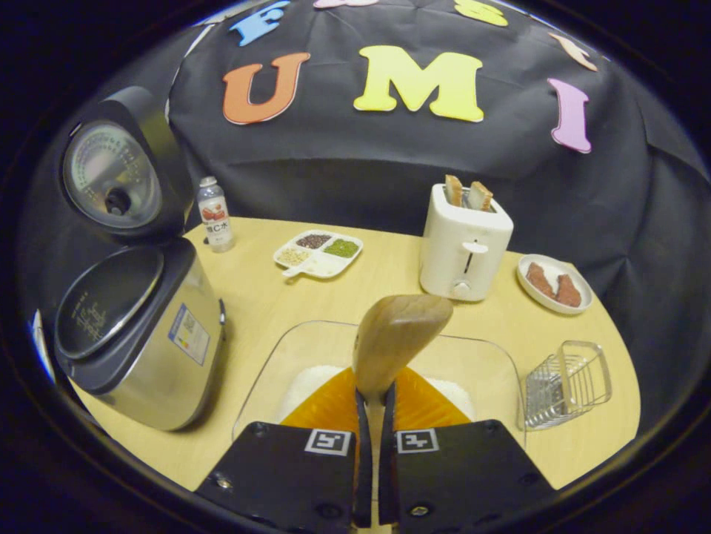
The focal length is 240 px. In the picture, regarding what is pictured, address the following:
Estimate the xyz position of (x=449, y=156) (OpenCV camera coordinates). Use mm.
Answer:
(245, -340, 540)

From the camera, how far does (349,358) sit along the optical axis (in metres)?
0.276

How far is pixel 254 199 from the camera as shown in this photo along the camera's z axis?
0.697 meters

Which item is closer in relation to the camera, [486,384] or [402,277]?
[486,384]

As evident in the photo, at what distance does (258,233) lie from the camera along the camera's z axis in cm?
57.2

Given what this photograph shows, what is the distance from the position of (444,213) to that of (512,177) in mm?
427

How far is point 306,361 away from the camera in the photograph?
27.0 cm

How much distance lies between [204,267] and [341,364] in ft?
1.227

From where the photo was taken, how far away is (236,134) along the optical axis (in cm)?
55.8

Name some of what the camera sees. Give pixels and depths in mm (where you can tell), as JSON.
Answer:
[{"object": "wooden spoon", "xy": [396, 337], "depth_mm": 84}, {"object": "rice cooker", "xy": [134, 334]}, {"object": "toaster", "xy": [462, 242], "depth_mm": 306}, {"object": "pale wooden table", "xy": [266, 297], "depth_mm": 373}, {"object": "small bottle", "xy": [216, 215], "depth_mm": 424}, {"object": "clear rice tray", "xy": [281, 352]}]

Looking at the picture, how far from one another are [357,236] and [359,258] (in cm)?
11.0

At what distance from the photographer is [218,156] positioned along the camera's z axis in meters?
0.588

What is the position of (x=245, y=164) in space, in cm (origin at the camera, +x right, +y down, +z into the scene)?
(-35.0, -36.3, 62.5)

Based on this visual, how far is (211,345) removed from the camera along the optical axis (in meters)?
0.208

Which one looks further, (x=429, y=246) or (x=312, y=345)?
(x=429, y=246)

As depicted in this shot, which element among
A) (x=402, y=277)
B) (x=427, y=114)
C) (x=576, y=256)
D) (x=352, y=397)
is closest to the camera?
(x=352, y=397)

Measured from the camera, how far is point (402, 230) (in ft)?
2.242

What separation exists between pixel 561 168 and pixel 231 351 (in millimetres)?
919
